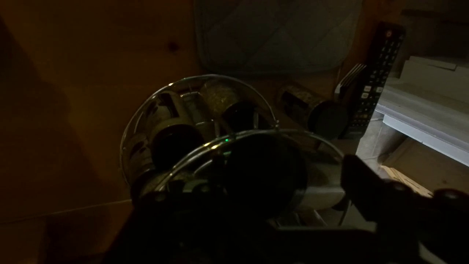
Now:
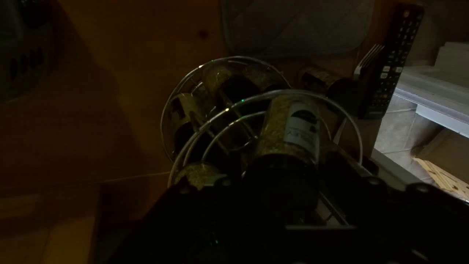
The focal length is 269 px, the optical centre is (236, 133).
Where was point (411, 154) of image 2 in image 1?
[378, 162]
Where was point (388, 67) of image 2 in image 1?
[369, 87]
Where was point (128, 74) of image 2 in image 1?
[82, 90]
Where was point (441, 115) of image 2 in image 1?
[406, 125]
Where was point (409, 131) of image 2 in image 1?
[376, 140]
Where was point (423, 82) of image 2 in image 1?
[390, 94]
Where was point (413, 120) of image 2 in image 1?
[380, 129]
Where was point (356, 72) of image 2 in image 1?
[336, 91]
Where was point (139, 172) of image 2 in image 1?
[95, 200]
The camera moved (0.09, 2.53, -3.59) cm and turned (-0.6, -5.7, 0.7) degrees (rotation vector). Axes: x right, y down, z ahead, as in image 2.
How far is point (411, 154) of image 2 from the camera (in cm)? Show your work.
In image 1: (378, 162)
Lens distortion: small
Without the rotation = (378, 162) rotated by (0.6, 5.7, -0.7) degrees = (414, 159)
Parallax in y = 159 − 154 = 5 px, too small to triangulate
Depth by eye ≈ 178.9 cm
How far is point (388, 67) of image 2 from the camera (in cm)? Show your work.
In image 1: (369, 87)
Lens distortion: small
Without the rotation = (369, 87) rotated by (0.6, 5.7, -0.7) degrees = (404, 79)
Parallax in x = 404 − 388 = 16 px
Pixels from centre = 404 − 236 = 168 px
Depth = (focal length × move right − pixels from centre × move ahead) ÷ parallax = (269 × 0.09 − 168 × (-3.59)) ÷ 16 = (24.21 − (-603.12)) ÷ 16 = 627.33 ÷ 16 = 39.2 cm
